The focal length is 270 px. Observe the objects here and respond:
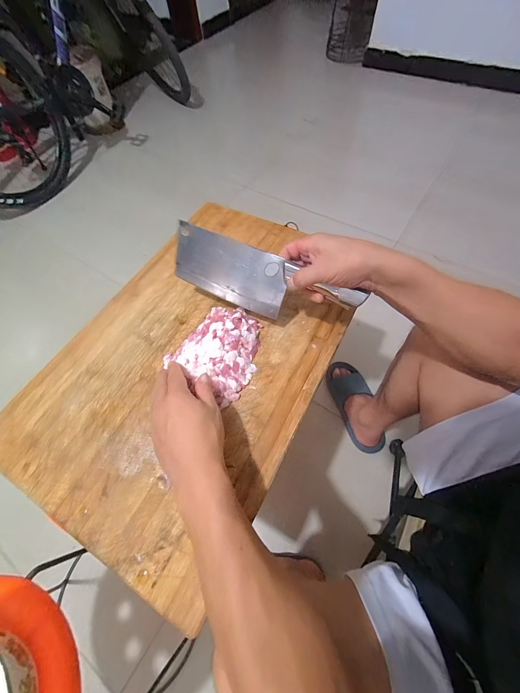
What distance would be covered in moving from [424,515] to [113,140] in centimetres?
234.9

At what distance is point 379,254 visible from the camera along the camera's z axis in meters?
0.30

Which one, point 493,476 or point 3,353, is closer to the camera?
point 493,476

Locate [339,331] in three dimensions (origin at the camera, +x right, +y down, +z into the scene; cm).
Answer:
(12.7, -2.3, 42.9)

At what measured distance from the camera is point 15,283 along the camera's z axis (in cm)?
124.1

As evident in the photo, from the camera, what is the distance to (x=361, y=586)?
0.38 m

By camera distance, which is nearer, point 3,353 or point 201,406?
point 201,406

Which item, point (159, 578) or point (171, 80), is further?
point (171, 80)

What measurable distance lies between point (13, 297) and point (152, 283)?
1.21 meters

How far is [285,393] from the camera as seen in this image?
388mm

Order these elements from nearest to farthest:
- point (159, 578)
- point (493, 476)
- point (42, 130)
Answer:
point (159, 578) → point (493, 476) → point (42, 130)

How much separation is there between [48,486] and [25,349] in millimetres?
1263

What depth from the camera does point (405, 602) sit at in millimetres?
349

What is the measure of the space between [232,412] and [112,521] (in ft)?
0.62

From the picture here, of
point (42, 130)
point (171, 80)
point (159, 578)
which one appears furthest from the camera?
point (171, 80)

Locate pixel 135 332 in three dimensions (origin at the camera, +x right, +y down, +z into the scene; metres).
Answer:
(-0.209, -0.023, 0.450)

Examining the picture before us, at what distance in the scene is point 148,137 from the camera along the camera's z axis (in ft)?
5.52

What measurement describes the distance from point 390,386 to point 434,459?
161 millimetres

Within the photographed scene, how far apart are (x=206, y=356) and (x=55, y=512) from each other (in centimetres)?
26.4

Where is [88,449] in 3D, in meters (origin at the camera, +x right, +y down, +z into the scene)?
(-0.231, 0.139, 0.363)

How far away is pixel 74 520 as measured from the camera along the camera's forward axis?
1.064ft

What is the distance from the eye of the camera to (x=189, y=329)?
446mm

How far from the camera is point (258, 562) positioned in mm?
233
